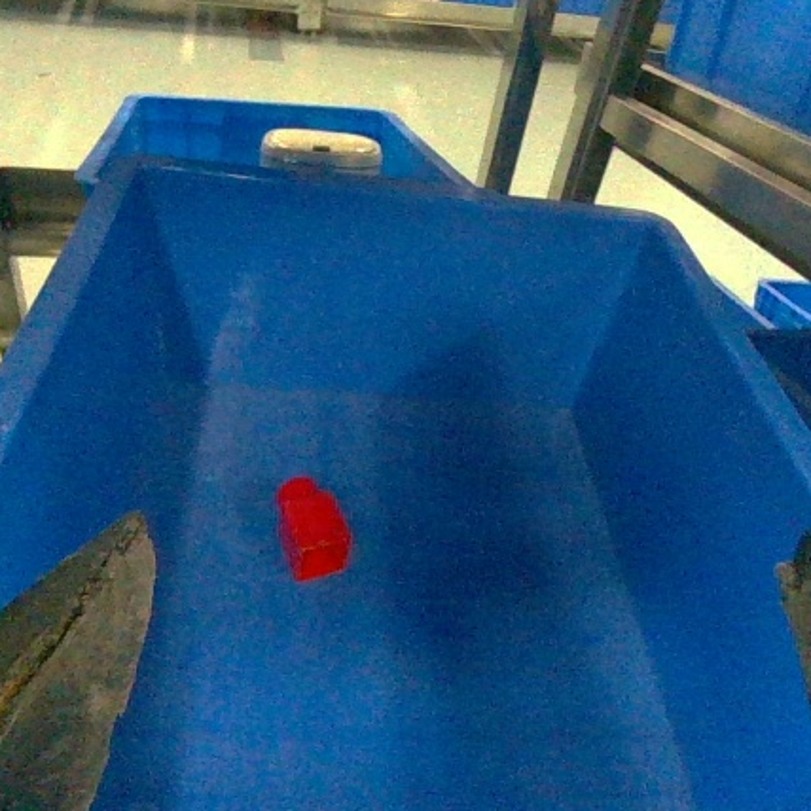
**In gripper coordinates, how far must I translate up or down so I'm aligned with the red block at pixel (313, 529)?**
23.5 centimeters down

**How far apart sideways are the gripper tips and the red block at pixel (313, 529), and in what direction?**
6.5 centimeters left

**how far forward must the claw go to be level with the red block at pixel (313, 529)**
roughly 26.3 centimeters

